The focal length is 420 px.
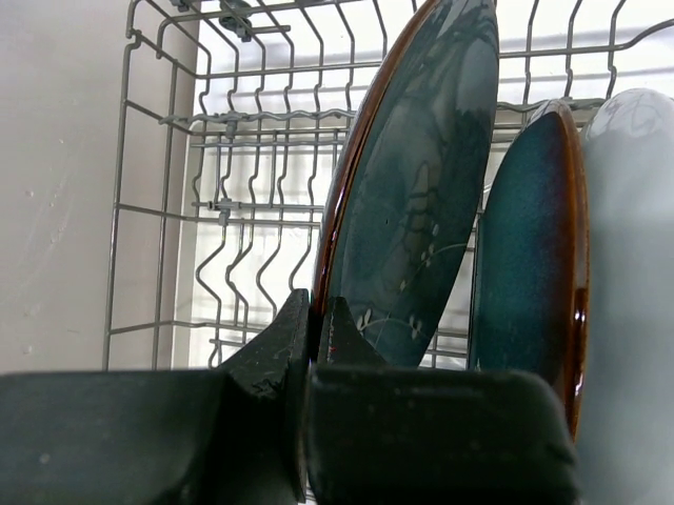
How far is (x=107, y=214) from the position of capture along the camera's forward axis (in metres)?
0.389

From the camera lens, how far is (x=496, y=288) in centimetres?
16.2

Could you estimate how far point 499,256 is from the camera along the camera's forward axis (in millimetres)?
163

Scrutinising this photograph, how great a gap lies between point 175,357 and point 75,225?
0.157 m

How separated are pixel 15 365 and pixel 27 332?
0.025 metres

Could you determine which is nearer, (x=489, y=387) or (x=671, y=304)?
(x=489, y=387)

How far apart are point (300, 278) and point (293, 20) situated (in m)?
0.246

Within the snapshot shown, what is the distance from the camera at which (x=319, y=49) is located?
0.386m

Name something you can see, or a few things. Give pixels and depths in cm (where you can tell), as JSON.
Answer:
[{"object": "dark teal plate", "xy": [410, 189]}, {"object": "cream plate", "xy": [638, 263], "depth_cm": 13.5}]

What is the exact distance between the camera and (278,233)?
387 mm

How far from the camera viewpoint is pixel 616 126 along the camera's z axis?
16.6cm

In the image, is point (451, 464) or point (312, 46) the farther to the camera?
point (312, 46)

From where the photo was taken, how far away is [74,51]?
1.138ft

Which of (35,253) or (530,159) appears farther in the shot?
(35,253)

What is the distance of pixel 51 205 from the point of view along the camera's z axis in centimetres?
33.5

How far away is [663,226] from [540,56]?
25.0cm

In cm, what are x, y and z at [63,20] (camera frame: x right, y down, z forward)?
(-22.5, -19.4, 33.6)

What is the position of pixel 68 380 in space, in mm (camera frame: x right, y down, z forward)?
(-22, 10, 34)
